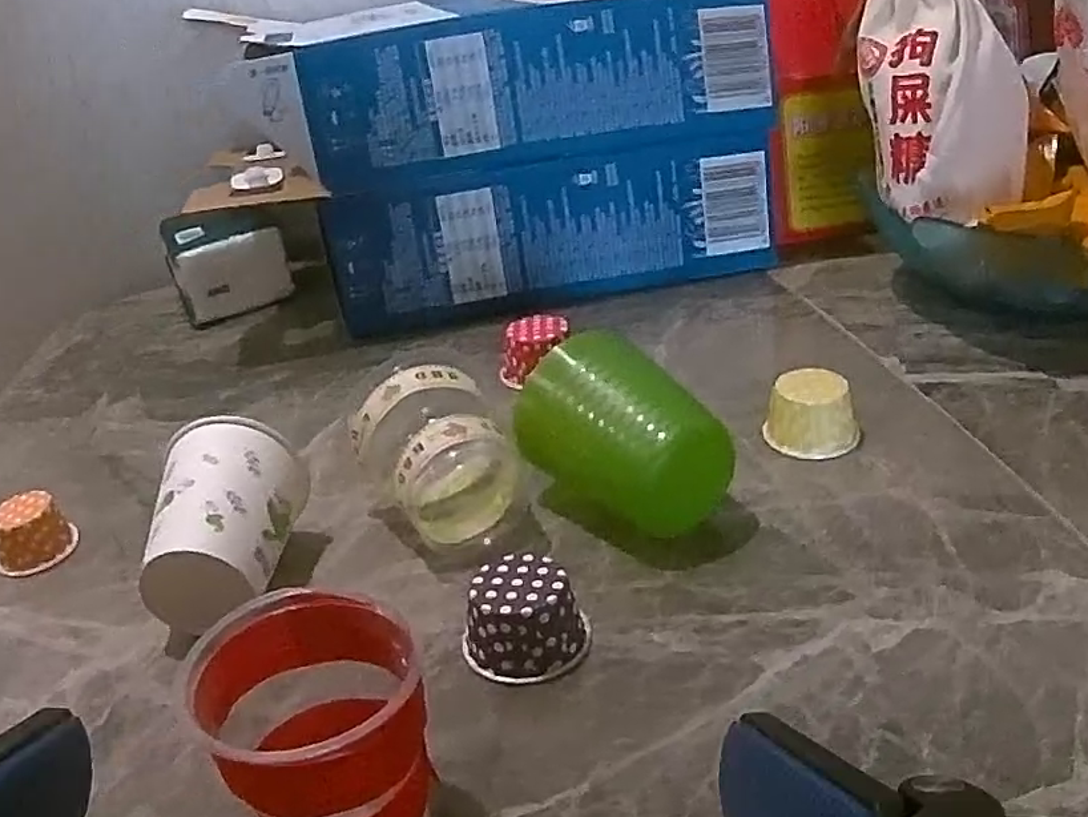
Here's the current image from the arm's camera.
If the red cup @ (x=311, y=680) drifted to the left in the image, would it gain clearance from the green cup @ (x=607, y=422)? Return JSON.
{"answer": "yes"}

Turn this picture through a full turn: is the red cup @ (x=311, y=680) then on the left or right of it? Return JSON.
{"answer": "left"}

